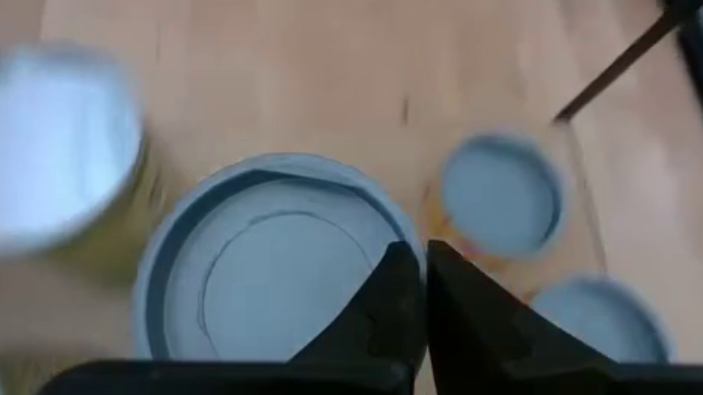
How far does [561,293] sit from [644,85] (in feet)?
0.800

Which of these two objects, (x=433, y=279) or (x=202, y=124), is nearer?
(x=433, y=279)

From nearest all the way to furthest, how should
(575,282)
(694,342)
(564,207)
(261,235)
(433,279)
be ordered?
(433,279) < (261,235) < (575,282) < (564,207) < (694,342)

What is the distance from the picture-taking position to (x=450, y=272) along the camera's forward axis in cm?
8.8

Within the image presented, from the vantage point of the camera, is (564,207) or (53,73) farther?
(564,207)

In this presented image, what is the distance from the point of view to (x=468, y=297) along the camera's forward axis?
77 mm

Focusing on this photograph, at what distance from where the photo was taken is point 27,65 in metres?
0.164

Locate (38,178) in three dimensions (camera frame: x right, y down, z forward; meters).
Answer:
(-0.096, -0.006, 0.152)

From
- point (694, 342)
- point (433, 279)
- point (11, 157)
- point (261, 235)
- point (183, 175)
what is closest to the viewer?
point (433, 279)

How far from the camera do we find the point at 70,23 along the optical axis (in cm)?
32.7

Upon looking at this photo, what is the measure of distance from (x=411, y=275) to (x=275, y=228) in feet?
0.131

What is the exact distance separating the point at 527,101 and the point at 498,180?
0.126m

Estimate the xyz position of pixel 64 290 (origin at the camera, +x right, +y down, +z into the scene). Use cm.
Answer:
(-13.4, 4.3, 23.3)

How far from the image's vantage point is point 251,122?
0.317 m

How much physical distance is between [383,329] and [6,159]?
144mm

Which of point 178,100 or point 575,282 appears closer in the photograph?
point 575,282

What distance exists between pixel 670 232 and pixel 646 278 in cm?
3.9

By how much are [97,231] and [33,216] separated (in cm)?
1.8

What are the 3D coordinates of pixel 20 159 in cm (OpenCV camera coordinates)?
(-10.3, -1.2, 15.4)

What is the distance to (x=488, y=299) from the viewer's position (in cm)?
7.6

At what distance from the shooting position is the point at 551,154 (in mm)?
280

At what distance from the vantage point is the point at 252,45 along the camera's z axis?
1.101 ft

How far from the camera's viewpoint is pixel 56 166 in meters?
0.154
